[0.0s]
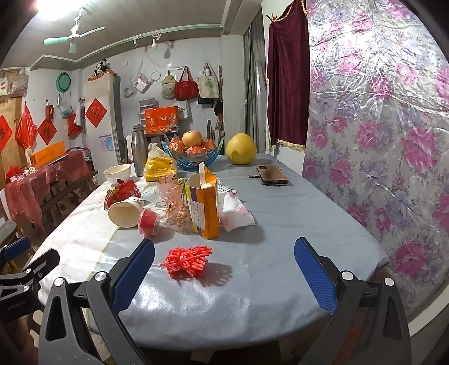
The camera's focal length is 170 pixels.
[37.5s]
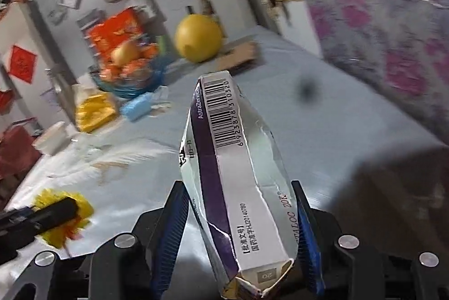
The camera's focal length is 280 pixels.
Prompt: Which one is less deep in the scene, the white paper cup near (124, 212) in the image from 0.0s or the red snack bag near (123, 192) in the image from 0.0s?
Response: the white paper cup

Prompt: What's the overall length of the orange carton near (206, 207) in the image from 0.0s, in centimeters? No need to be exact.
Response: 14 cm

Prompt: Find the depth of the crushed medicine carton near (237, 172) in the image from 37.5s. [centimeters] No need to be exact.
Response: 11 cm

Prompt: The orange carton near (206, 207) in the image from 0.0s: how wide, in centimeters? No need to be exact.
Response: 5 cm

